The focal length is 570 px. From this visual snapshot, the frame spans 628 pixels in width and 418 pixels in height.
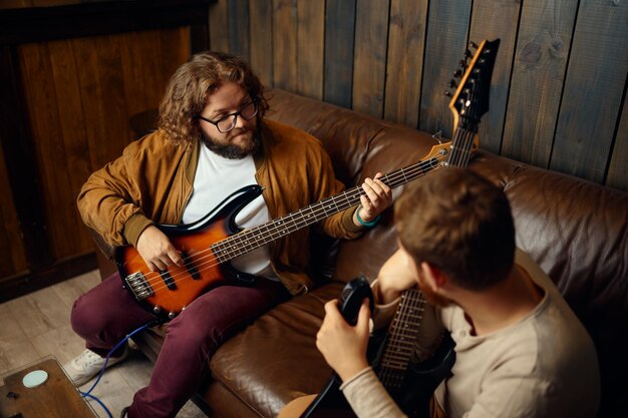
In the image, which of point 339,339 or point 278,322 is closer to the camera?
point 339,339

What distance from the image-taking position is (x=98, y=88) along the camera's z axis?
97.0 inches

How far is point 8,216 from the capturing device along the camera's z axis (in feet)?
7.79

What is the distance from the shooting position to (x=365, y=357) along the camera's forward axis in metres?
1.05

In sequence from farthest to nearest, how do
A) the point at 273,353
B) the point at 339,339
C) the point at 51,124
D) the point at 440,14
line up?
the point at 51,124, the point at 440,14, the point at 273,353, the point at 339,339

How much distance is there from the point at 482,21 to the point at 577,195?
624 mm

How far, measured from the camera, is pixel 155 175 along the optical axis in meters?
1.78

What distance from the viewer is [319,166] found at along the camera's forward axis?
1.79 m

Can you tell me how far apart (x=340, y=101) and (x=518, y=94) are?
75 centimetres

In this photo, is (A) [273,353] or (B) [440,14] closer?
(A) [273,353]

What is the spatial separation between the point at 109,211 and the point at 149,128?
59 centimetres

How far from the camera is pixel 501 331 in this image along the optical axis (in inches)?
37.6

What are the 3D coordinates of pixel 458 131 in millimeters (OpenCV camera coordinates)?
(347, -185, 1367)

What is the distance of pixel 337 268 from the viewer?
186 cm

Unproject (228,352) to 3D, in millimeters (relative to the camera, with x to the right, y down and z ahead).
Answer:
(-232, 389, 1547)

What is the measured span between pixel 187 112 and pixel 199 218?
324 mm

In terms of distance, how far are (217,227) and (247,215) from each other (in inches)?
4.0

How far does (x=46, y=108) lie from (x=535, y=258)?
1.95 m

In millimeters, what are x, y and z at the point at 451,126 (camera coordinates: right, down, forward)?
(457, -273, 1893)

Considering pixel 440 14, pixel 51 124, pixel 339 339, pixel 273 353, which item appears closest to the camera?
pixel 339 339

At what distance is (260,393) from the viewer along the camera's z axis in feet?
4.62

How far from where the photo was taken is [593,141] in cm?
156

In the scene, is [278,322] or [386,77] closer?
[278,322]
